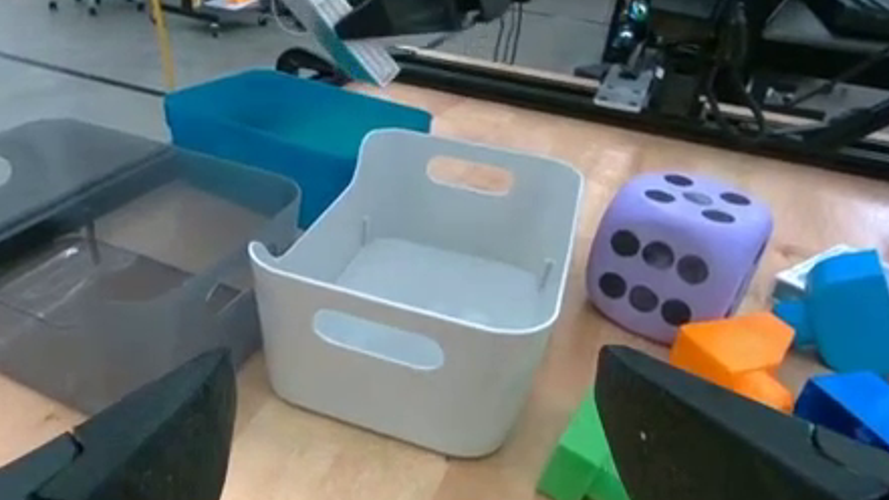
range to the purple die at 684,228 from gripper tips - 0.292 meters
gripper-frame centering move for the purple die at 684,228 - right: 0.166 meters / down: 0.050 meters
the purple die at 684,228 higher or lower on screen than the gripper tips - higher
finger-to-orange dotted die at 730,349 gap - 0.290 meters
